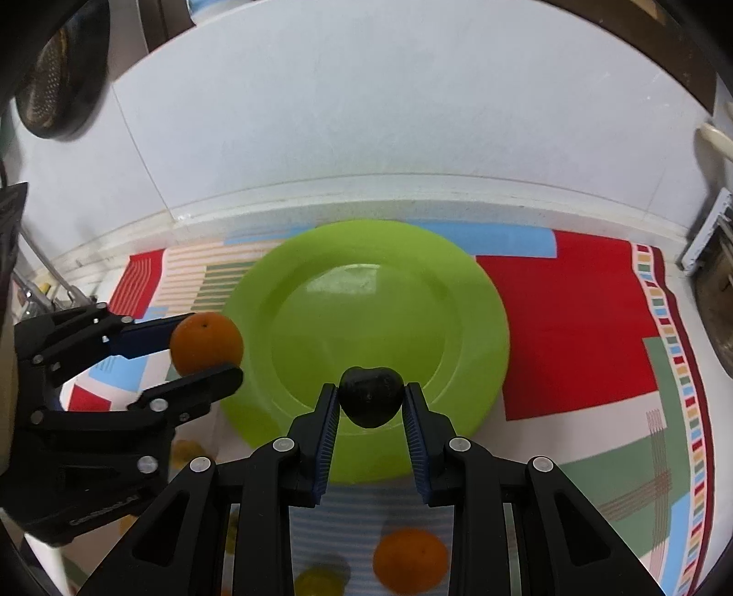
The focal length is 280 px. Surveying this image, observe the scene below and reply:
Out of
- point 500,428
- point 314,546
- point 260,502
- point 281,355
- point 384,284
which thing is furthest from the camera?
point 384,284

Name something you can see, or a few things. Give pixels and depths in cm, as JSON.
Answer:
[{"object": "dark plum", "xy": [372, 395], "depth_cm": 10.7}]

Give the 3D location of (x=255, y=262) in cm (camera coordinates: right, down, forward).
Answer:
(-11.6, -5.3, 26.3)

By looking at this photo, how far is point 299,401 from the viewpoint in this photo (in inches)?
7.14

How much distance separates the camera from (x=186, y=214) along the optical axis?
265 mm

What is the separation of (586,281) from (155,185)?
47.4 cm

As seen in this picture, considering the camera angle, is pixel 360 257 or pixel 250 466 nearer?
pixel 250 466

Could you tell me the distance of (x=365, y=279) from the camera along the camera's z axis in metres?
0.235

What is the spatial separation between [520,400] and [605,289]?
162 millimetres

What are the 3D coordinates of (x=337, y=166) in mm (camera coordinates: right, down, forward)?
(-31, -134, 229)

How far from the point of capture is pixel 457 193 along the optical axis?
9.30 inches

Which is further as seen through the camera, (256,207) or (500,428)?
(256,207)

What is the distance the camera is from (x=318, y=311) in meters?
0.222

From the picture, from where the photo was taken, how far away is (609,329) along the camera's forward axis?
191 millimetres

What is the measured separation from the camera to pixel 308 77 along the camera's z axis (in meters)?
0.156

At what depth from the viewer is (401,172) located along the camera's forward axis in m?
0.231

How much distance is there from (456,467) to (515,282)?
7.96 inches

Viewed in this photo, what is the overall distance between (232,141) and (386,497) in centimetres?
30.7
